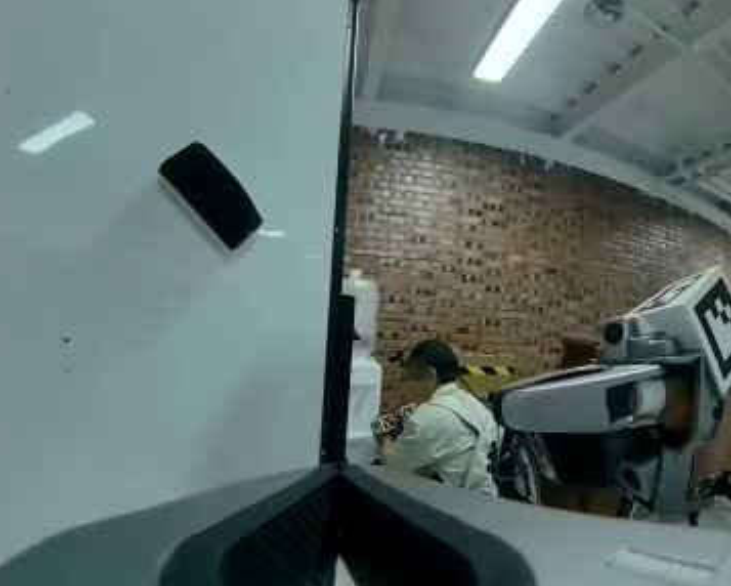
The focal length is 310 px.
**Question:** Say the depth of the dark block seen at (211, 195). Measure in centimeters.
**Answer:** 28.7

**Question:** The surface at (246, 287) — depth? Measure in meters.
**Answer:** 0.350

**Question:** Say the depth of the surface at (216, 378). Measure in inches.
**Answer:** 12.6

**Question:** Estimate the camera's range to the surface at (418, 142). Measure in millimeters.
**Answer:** 2634

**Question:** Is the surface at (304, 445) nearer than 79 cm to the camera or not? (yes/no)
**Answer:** Yes

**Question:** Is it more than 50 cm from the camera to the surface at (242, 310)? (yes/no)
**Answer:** No

